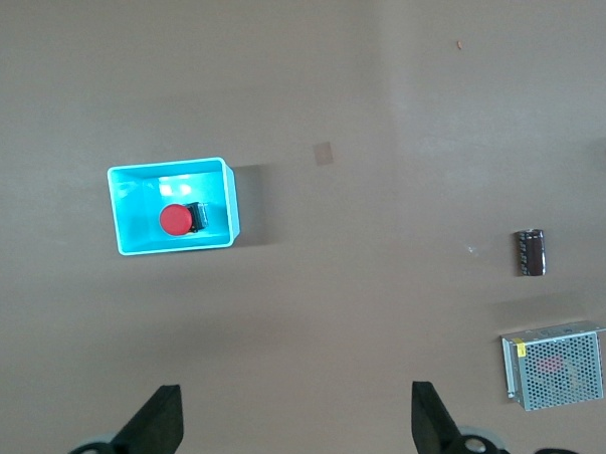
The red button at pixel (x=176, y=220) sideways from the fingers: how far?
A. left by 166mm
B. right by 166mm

A

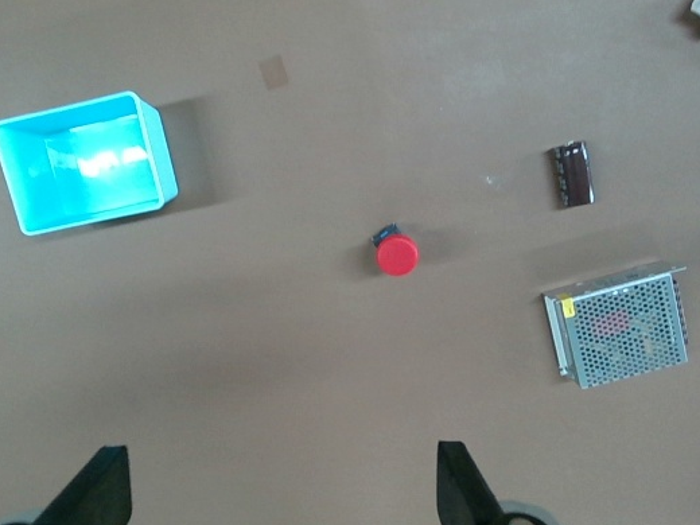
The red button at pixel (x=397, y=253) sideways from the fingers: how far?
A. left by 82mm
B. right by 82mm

B

